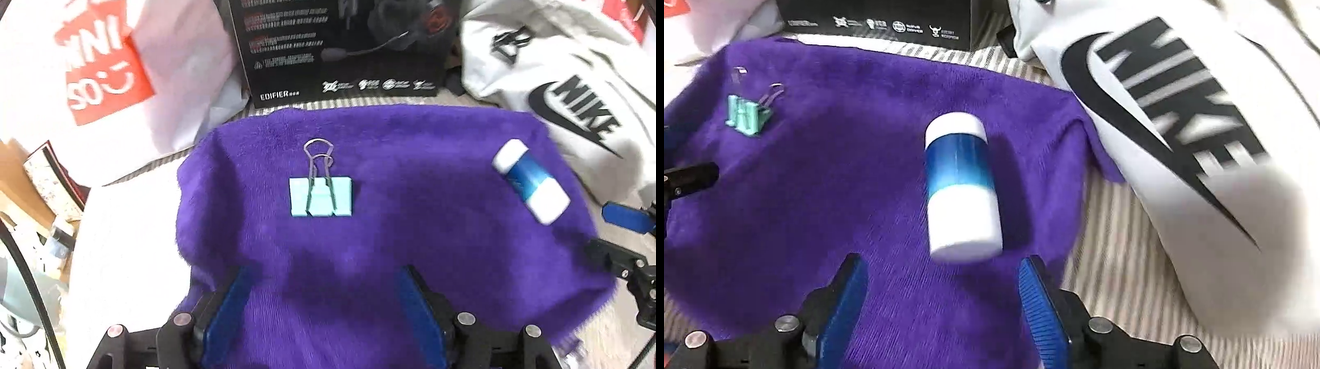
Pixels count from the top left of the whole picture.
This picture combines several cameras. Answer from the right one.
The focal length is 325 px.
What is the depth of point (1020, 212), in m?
0.18
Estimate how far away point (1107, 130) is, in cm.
16.1
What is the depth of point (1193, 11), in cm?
10.1
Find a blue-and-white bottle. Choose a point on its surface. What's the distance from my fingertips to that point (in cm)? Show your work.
Where the fingertips would meet: pixel (946, 266), depth ≈ 12.9 cm
Blue-and-white bottle: pixel (962, 186), depth ≈ 15.6 cm
Ahead = object depth - fingertip depth = 15.6 - 12.9 = 2.7 cm
Right of the fingertips ≈ 0.8 cm
Down from the fingertips ≈ -3.2 cm
Total distance = √(ahead² + right² + down²) = √(2.7² + 0.8² + (-3.2)²) = 4.3 cm
